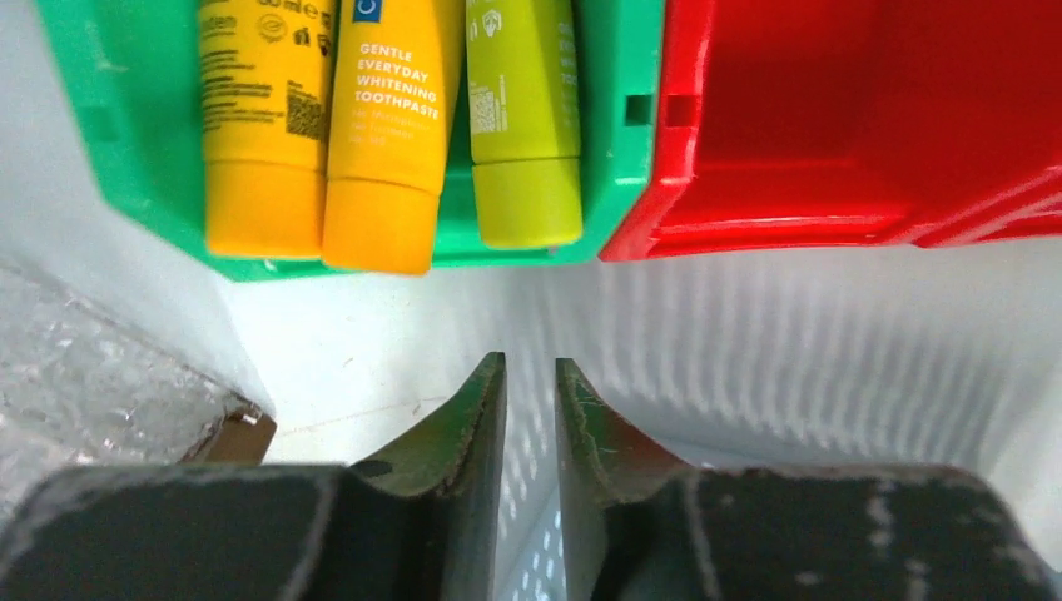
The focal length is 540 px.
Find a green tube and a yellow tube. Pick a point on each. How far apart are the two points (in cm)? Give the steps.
Green tube: pixel (517, 31), depth ≈ 12.8 cm
Yellow tube: pixel (400, 34), depth ≈ 13.1 cm
Offset across the image ≈ 2.9 cm
Depth offset = 13.1 - 12.8 = 0.3 cm
Total distance = √(offset across the image² + depth offset²) = √(2.9² + 0.3²) = 2.9 cm
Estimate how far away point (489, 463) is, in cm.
8.7
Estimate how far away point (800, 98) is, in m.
0.201
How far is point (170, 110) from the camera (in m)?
0.123
